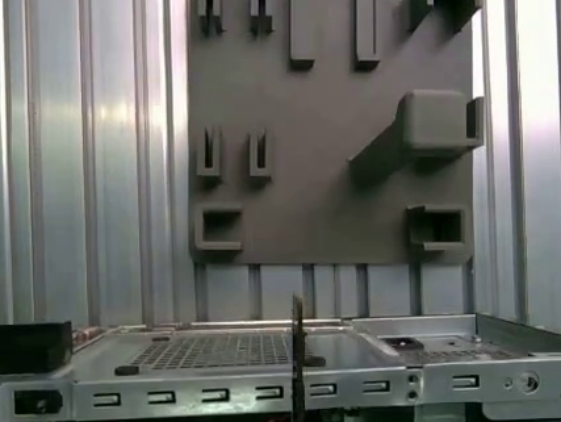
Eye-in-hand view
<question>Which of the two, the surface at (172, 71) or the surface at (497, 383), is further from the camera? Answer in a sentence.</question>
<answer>The farther one is the surface at (172, 71).</answer>
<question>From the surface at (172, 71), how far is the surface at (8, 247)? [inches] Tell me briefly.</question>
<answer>Roughly 6.9 in in a straight line.</answer>
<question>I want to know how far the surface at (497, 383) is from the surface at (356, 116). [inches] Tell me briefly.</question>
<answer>About 8.8 in apart.</answer>
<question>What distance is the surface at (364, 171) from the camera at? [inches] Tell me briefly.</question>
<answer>About 14.3 in from the camera.</answer>
